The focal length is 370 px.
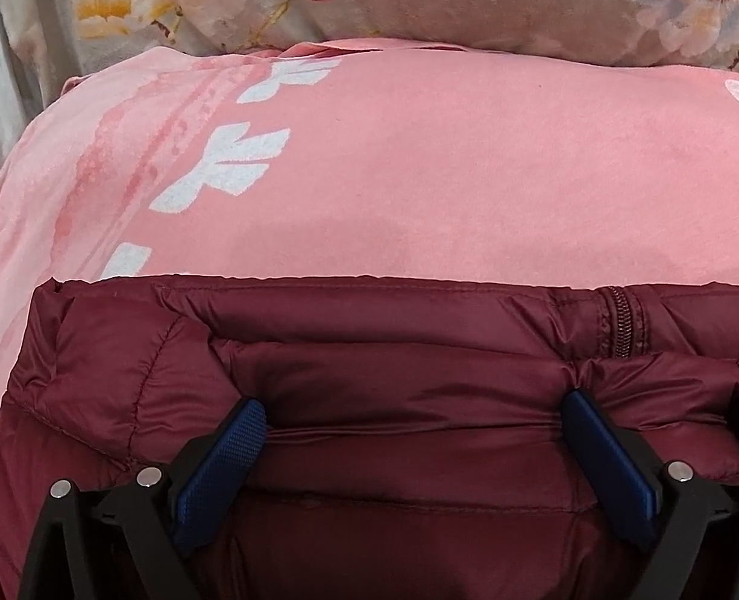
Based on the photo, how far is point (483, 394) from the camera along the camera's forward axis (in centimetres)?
9.9

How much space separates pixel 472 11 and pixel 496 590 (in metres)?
0.449

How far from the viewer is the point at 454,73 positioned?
0.281 meters

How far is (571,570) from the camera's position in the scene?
0.198 ft

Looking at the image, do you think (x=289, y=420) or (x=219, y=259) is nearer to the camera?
(x=289, y=420)

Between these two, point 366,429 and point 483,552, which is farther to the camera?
point 366,429

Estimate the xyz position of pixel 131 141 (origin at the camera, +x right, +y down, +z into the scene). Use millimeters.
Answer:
(-233, -147, 279)

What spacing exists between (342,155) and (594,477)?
0.234 m

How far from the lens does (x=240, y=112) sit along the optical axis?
12.05 inches

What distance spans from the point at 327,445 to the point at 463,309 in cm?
5.7

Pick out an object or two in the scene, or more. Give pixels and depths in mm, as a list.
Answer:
- maroon quilted puffer jacket (411, 332): 110 mm
- pink blanket (471, 170): 209 mm

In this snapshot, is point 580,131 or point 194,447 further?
point 580,131

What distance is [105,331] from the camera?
11.4 cm

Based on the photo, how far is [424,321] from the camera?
11.0cm

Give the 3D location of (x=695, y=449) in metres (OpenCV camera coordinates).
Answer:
(0.096, 0.047, 0.072)

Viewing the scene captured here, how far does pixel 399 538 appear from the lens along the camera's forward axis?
75 millimetres

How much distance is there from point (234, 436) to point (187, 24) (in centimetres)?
51.9

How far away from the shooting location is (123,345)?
112 mm
